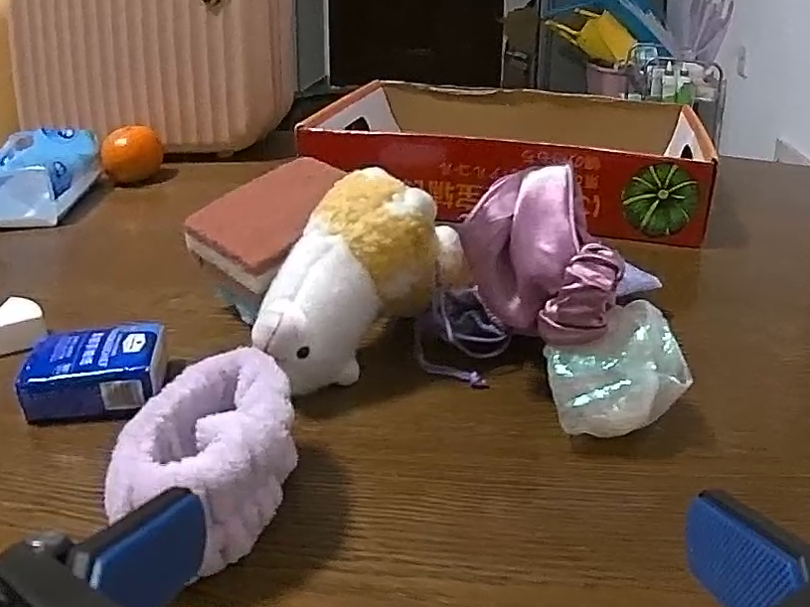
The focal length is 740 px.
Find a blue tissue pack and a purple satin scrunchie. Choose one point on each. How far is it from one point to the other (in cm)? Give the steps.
Blue tissue pack: pixel (100, 374), depth ~ 33.2 cm
Purple satin scrunchie: pixel (543, 279), depth ~ 32.6 cm
Offset across the image ~ 21.6 cm
Depth offset = 33.2 - 32.6 = 0.6 cm
Total distance = sqrt(offset across the image**2 + depth offset**2) = sqrt(21.6**2 + 0.6**2) = 21.6 cm
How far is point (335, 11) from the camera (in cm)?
477.0
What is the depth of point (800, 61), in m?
1.494
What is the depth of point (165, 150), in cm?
73.5
